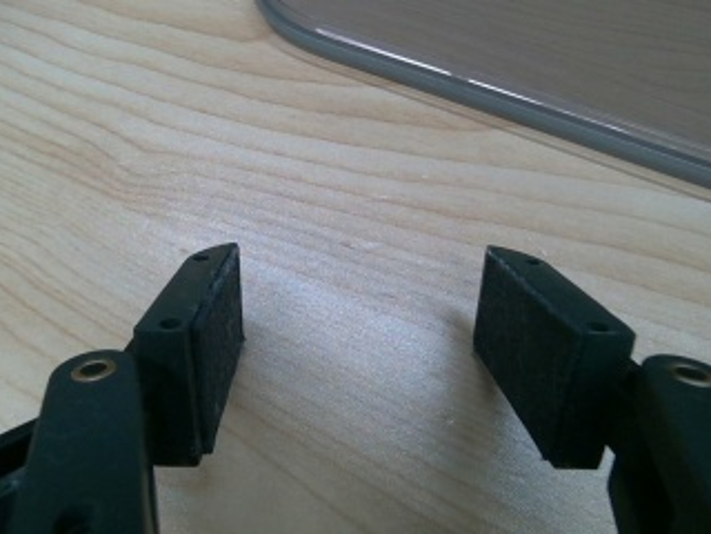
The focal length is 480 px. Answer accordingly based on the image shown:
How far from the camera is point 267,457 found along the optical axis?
3.70 inches

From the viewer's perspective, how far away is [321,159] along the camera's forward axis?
5.23 inches

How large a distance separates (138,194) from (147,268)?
2.3 cm

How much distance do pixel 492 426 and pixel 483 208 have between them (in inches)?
2.18

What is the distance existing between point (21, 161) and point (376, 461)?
0.12m

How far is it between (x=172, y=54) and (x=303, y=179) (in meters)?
0.07

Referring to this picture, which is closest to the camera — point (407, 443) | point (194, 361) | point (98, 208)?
point (194, 361)

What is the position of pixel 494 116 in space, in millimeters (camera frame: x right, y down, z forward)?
(41, -44, 145)

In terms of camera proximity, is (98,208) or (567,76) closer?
(98,208)

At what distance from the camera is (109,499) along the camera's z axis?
0.04 m

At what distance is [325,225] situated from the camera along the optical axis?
12.2cm

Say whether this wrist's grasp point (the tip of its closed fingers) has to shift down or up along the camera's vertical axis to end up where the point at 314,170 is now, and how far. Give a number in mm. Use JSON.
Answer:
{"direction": "up", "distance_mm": 33}

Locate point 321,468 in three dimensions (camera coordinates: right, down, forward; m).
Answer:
(-0.007, 0.039, 0.094)

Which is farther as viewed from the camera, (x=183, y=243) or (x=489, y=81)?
(x=489, y=81)

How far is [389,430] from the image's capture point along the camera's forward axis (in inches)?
3.87

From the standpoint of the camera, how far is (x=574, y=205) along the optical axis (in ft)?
0.43

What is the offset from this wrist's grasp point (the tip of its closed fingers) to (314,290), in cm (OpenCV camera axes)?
(-1.0, -0.1, 0.0)

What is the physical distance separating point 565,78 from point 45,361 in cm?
16.2

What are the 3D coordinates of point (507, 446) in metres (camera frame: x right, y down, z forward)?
(0.030, 0.036, 0.099)

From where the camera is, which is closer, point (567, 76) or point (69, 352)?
point (69, 352)

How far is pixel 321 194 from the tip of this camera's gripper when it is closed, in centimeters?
3.1

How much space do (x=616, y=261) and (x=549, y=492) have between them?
59mm

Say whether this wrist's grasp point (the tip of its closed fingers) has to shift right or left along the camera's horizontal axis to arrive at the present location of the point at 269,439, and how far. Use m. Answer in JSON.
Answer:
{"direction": "left", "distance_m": 0.018}

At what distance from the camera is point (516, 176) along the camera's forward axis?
13.4 centimetres

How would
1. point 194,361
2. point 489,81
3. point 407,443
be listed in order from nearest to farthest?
1. point 194,361
2. point 407,443
3. point 489,81

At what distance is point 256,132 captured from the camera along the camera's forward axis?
5.37 inches

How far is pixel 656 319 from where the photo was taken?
0.12 m
